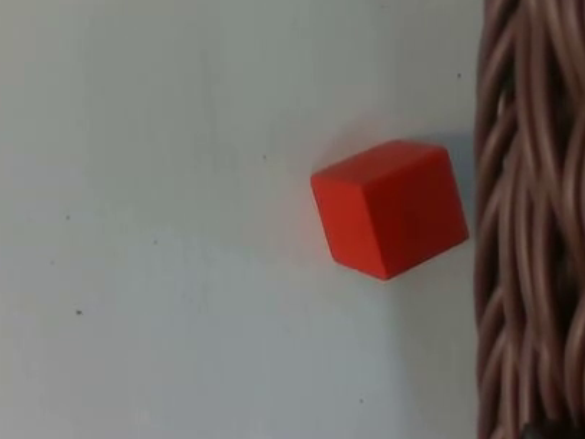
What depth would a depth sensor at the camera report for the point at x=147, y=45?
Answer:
231 mm
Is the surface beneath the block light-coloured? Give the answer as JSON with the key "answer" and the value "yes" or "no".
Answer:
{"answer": "yes"}
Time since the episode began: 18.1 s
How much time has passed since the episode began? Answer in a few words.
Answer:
18.1 seconds
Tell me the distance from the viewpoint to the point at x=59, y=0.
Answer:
220 mm
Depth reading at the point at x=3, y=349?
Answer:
224 mm
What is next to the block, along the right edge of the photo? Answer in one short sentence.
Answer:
A brown woven object that looks like wicker is next to the block.
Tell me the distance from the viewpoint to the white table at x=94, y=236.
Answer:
231 mm
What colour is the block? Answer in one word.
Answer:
Red
